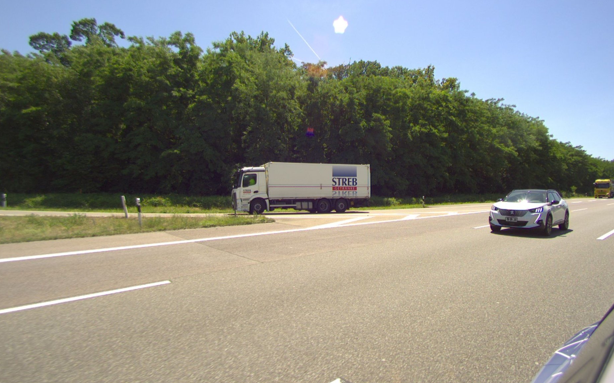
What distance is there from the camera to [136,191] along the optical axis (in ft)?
104

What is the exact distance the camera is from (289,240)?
938 centimetres

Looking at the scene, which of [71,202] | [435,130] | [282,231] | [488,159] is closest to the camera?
[282,231]

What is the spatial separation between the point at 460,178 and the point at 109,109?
47.7 metres

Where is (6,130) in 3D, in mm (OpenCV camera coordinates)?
(-29433, -5733, 31704)

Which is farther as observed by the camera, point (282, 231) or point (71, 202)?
point (71, 202)

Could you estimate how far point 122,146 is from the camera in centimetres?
3128

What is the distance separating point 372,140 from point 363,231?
2549cm

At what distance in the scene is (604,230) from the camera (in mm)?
11900

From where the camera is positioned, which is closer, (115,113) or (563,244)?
(563,244)

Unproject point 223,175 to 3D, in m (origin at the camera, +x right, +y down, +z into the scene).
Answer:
(-8.17, -1.47, 32.18)

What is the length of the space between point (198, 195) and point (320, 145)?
1464cm

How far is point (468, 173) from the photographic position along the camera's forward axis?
4707 centimetres

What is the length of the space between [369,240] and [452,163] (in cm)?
4756

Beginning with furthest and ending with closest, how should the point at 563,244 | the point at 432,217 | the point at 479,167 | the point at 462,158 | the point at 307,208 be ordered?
the point at 479,167 → the point at 462,158 → the point at 307,208 → the point at 432,217 → the point at 563,244

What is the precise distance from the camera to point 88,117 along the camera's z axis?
1299 inches

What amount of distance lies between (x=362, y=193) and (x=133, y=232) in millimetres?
16013

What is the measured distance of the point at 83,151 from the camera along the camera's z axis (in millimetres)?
30512

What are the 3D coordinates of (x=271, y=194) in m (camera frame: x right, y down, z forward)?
(-2.37, 0.20, 21.59)

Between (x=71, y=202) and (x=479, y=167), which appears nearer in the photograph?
(x=71, y=202)

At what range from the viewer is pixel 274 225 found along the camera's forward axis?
13.2 metres

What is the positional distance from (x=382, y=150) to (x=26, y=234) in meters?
33.3

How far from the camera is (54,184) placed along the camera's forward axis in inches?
1226
